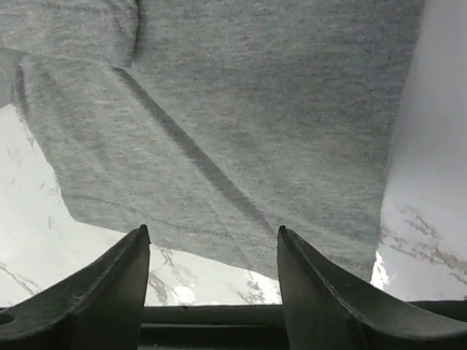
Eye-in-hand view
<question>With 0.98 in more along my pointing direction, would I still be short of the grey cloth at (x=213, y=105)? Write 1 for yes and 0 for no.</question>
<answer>1</answer>
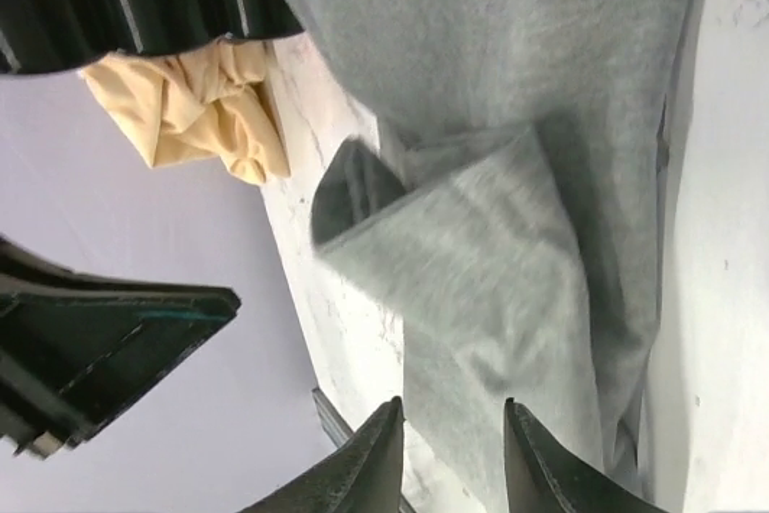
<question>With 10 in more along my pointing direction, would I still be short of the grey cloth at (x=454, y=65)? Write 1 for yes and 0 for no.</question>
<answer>0</answer>
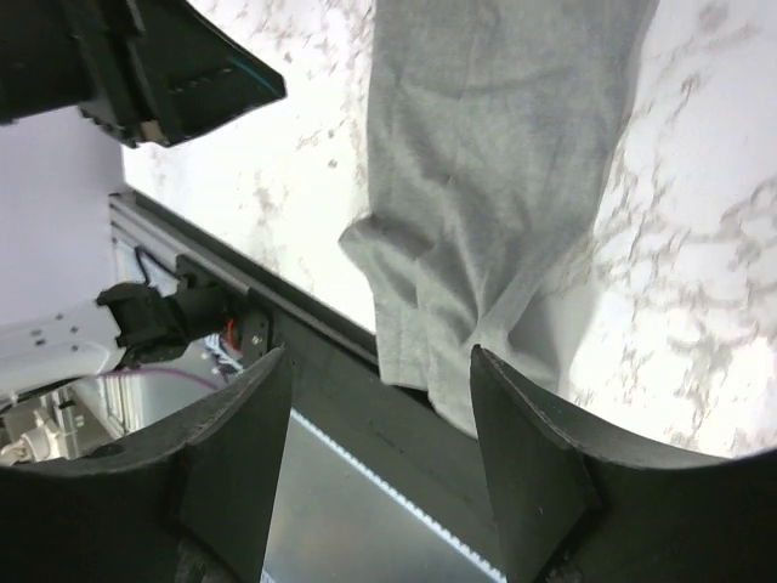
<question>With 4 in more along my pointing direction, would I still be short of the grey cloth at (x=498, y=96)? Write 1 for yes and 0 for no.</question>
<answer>1</answer>
